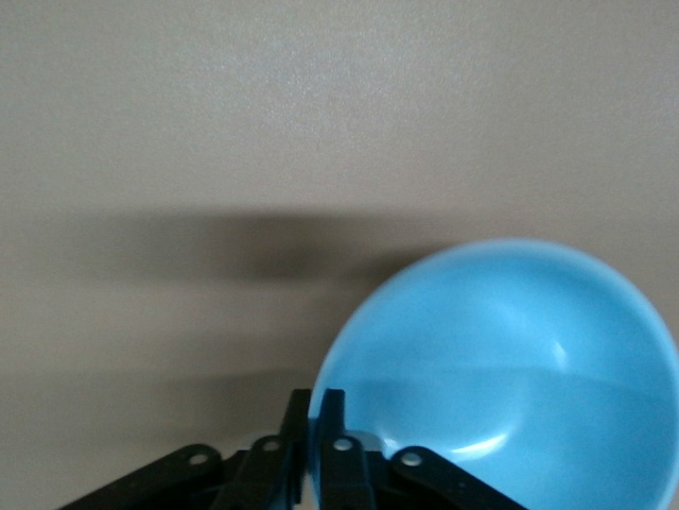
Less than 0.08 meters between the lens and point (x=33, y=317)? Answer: no
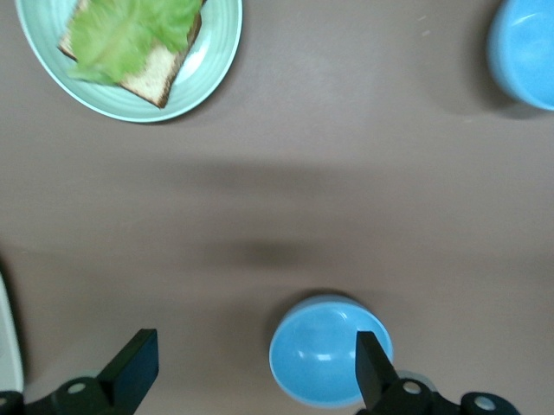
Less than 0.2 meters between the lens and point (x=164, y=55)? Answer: no
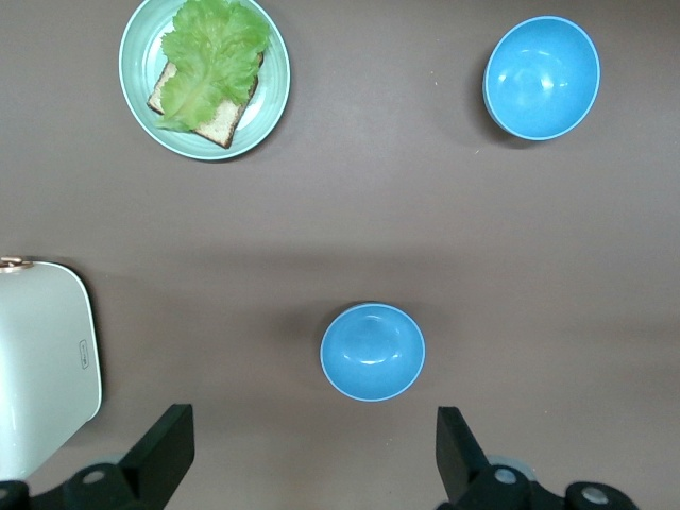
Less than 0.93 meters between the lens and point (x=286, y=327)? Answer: yes
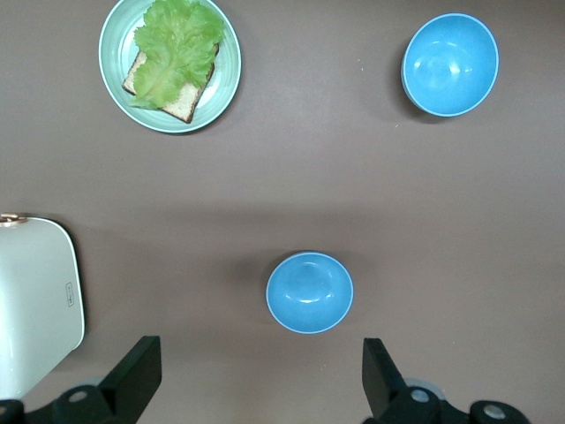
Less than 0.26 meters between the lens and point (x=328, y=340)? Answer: no
